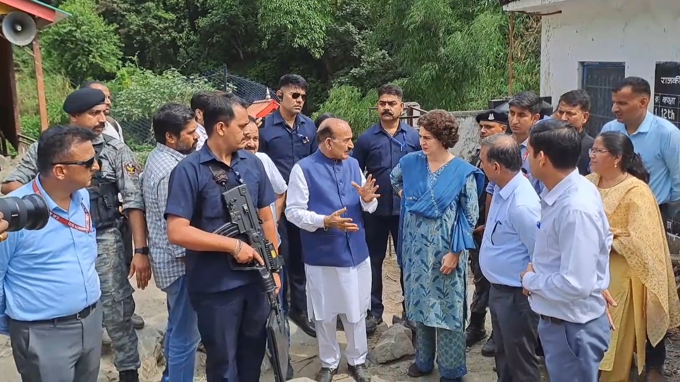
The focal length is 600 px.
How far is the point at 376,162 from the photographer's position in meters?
4.79

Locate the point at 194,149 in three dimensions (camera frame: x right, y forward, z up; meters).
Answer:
(-0.92, 3.82, 0.26)

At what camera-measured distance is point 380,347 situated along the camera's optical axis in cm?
452

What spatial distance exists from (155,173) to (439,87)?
41.5ft

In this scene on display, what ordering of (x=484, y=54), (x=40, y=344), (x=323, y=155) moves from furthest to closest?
1. (x=484, y=54)
2. (x=323, y=155)
3. (x=40, y=344)

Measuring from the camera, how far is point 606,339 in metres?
2.73

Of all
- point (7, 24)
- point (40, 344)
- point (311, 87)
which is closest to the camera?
point (40, 344)

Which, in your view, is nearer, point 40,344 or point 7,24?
point 40,344

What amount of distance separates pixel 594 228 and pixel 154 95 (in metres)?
13.2

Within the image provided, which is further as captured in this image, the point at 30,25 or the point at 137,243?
the point at 30,25

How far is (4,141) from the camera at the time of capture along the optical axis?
10.6 metres

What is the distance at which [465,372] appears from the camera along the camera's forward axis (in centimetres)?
402

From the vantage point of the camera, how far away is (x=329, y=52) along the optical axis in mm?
20062

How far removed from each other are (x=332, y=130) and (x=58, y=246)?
1855mm

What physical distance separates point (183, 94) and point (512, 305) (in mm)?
12376

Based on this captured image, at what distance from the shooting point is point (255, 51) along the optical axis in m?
20.9

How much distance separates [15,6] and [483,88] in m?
9.62

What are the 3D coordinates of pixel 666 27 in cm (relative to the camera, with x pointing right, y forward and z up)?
(313, 577, 156)

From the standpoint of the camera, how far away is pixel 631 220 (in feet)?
11.1

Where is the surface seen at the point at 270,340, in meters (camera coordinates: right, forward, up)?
(-0.35, 3.01, -0.75)

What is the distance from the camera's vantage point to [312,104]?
67.7ft

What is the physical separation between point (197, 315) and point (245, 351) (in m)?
0.32

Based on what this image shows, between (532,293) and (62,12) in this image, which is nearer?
(532,293)
